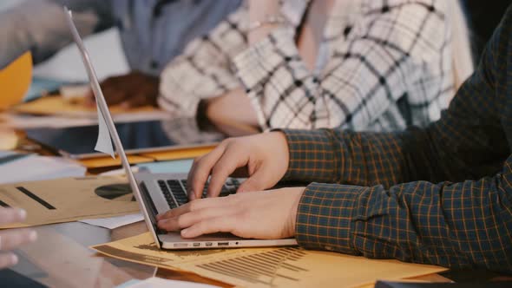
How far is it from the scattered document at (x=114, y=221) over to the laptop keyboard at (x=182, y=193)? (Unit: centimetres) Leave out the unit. 8.5
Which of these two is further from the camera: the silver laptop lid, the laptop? laptop
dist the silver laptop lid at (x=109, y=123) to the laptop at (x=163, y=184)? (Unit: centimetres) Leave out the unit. 17.0
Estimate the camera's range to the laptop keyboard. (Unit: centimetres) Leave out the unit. 98.7
